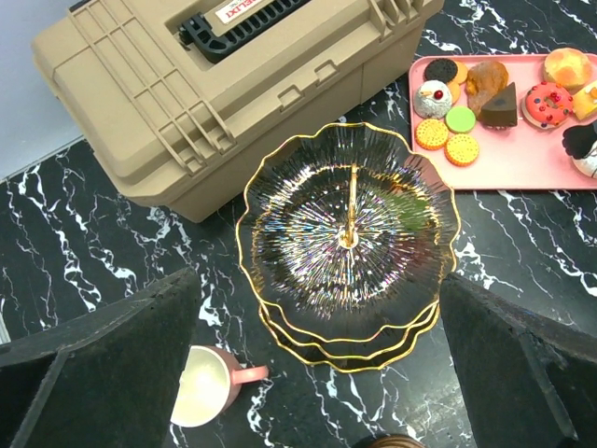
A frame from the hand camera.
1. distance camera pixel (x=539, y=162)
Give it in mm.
559
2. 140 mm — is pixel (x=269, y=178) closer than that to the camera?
no
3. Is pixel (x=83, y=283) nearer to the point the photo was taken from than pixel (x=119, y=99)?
no
